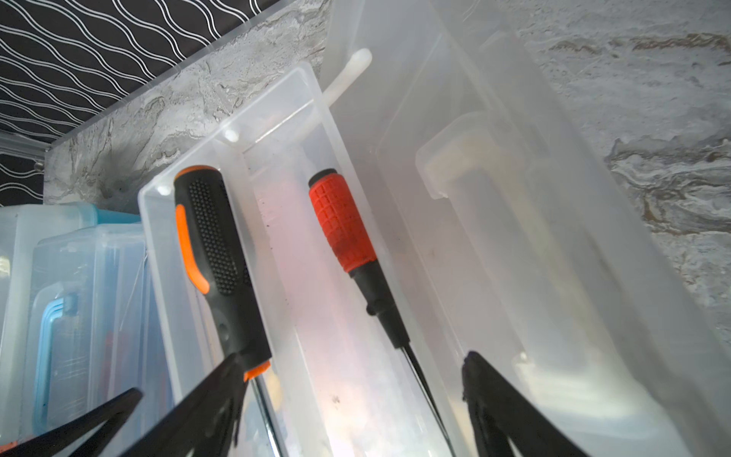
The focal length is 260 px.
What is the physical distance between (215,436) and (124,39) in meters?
0.541

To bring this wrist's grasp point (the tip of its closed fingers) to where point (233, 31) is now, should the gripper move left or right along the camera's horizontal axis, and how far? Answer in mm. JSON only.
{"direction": "left", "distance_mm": 179}

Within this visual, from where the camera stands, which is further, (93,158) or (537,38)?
(93,158)

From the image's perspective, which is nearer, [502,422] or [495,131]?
[502,422]

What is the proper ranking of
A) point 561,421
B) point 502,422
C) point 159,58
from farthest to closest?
point 159,58
point 561,421
point 502,422

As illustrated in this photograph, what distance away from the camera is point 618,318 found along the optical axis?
0.186m

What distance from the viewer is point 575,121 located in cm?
20.6

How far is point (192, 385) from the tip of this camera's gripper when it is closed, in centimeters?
14.7

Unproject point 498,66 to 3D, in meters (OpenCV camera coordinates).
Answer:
(0.131, -0.134, 0.232)

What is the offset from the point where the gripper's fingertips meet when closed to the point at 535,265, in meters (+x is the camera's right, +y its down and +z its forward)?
(0.147, -0.020, 0.113)

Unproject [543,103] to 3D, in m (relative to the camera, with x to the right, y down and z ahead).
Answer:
(0.159, -0.096, 0.216)

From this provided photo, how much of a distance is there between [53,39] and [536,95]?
25.27 inches

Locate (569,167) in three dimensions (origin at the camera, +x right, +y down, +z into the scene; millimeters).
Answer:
(173, -42, 205)

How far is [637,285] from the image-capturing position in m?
0.184

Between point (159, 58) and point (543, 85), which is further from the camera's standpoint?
point (159, 58)

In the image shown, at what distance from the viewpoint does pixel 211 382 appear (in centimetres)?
7.9

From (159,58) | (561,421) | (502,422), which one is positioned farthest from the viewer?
(159,58)

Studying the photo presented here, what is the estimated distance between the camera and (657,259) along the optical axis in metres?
0.181

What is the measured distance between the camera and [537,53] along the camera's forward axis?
0.221 m

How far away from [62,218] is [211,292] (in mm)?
340

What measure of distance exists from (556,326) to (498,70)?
20.9 centimetres

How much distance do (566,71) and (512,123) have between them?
54mm

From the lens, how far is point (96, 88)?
1.501 feet

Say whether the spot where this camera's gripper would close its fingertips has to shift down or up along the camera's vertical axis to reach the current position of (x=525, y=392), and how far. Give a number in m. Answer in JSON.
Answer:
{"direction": "down", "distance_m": 0.073}

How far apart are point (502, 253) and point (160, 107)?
0.542 meters

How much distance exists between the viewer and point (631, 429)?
0.178m

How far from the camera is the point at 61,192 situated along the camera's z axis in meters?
0.527
